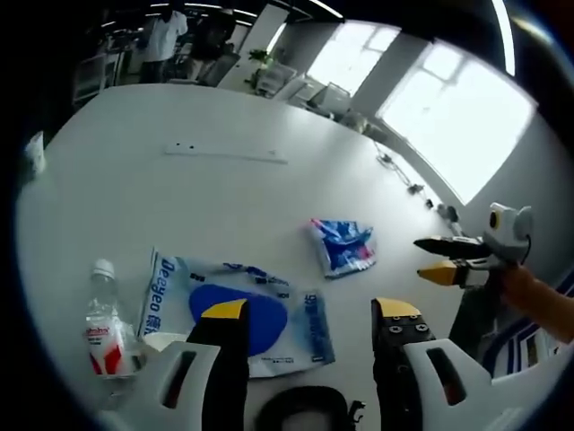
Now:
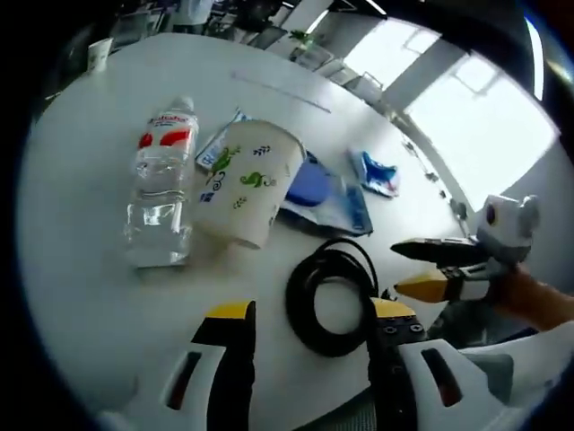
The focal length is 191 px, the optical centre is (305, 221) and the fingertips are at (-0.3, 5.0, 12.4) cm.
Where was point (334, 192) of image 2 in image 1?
[290, 316]
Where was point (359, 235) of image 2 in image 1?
[321, 365]
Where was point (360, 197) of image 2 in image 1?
[321, 316]
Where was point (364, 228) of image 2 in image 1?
[325, 359]
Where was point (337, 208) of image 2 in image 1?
[295, 340]
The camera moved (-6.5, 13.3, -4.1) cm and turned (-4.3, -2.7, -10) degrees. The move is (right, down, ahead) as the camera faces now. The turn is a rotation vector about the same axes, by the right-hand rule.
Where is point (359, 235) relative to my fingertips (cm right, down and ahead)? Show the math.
In image 1: (321, 365)
Lens distortion: too large to triangulate
Depth by eye ≈ 22.2 cm
Right of the camera = (x - centre x) * depth / focal length = (359 - 305) * 22.2 / 191 = 6.3 cm
Down from the camera = (y - centre y) * depth / focal length = (235 - 221) * 22.2 / 191 = 1.6 cm
From the fingertips = (right, down, depth) - fingertips = (6.3, 1.6, 22.2) - (-0.3, 5.0, 12.4) = (6.6, -3.4, 9.8) cm
Between the fingers? no
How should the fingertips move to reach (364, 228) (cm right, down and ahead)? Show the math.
In image 1: (325, 359)
Lens distortion: too large to triangulate
Depth by eye ≈ 22.0 cm
Right of the camera ≈ 7.1 cm
Down from the camera ≈ 0.8 cm
From the fingertips = (right, down, depth) - fingertips = (7.1, 0.8, 22.0) - (-0.3, 5.0, 12.4) = (7.4, -4.2, 9.6) cm
Between the fingers? no
